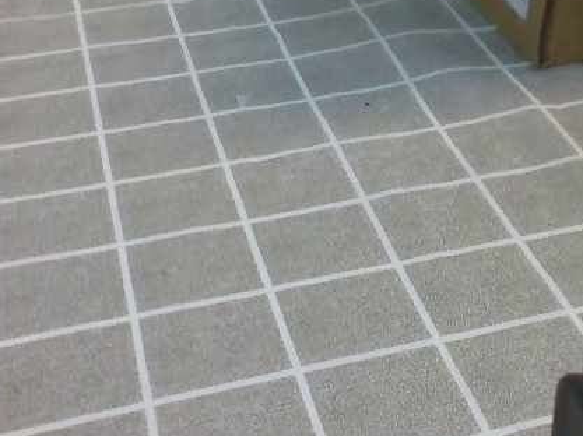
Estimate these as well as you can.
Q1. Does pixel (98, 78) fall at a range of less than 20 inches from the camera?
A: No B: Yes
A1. B: Yes

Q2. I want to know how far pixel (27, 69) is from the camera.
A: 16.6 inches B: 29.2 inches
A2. A: 16.6 inches

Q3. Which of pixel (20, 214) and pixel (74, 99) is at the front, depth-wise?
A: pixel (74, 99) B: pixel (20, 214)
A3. B: pixel (20, 214)

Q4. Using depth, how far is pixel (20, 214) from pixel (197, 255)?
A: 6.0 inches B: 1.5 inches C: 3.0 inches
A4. C: 3.0 inches

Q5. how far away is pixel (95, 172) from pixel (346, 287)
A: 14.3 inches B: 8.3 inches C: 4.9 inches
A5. C: 4.9 inches

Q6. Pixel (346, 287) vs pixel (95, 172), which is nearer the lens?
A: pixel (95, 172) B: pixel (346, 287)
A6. B: pixel (346, 287)

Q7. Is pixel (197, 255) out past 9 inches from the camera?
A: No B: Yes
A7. B: Yes

